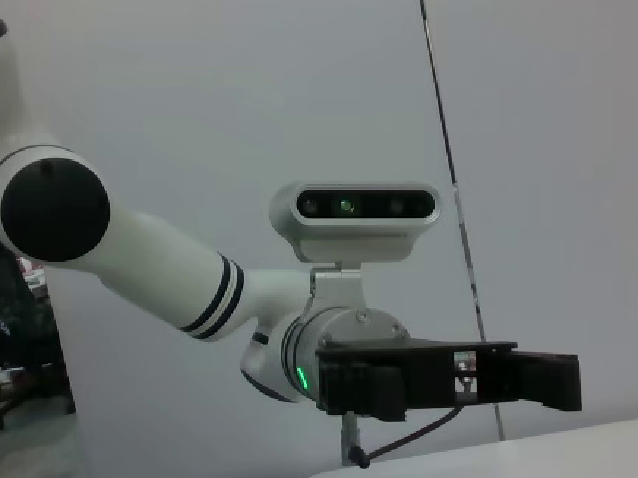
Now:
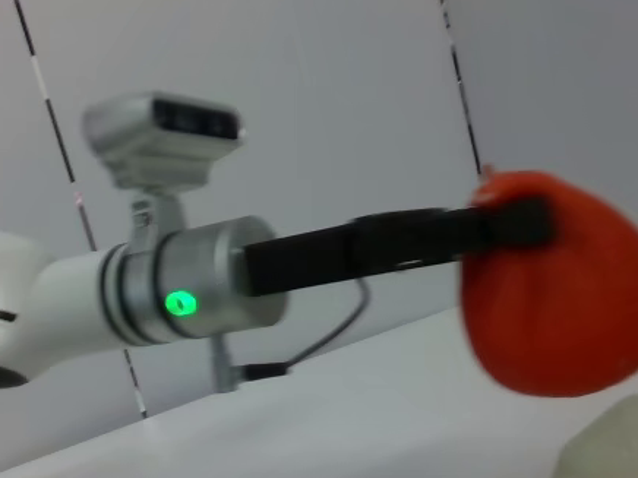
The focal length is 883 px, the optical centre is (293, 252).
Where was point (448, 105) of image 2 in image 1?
out of view
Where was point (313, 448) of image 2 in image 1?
out of view
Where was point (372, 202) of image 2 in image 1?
out of view
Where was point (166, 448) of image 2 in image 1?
out of view
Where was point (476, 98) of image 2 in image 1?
out of view
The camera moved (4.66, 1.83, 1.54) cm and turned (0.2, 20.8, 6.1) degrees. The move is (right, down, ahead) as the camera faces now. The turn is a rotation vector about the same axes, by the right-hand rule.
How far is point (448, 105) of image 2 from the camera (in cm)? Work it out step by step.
Match in image 1: out of view, so can't triangulate
Depth by eye ≈ 91.4 cm
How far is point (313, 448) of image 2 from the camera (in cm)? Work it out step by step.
Match in image 1: out of view, so can't triangulate
Depth by eye ≈ 67.3 cm
